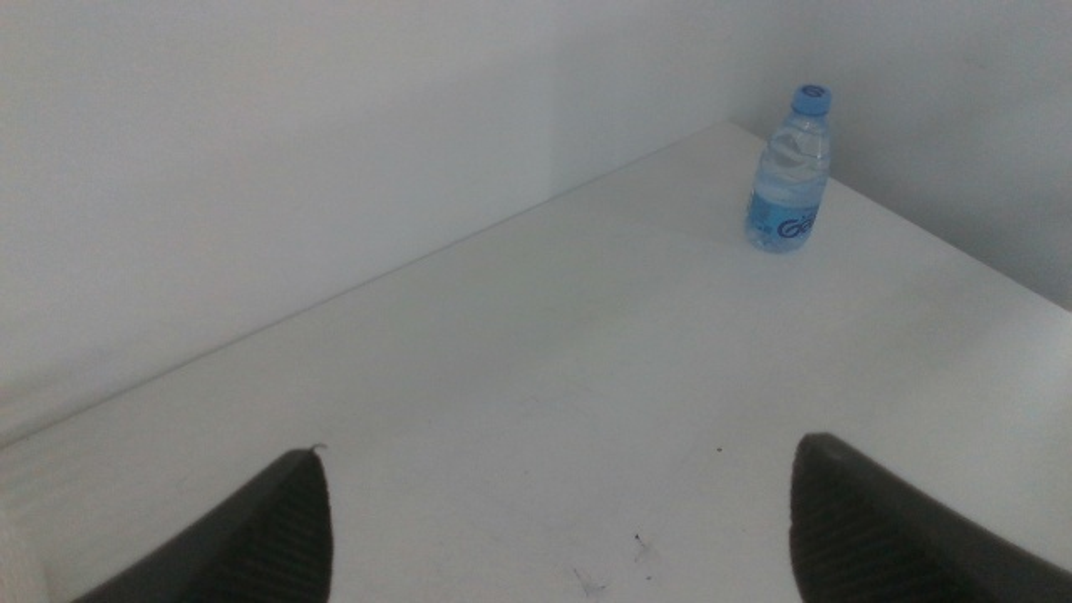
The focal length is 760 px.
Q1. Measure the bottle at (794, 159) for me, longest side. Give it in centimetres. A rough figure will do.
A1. 16

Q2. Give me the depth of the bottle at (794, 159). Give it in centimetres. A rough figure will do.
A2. 68

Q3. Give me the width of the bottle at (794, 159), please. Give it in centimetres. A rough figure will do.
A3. 6

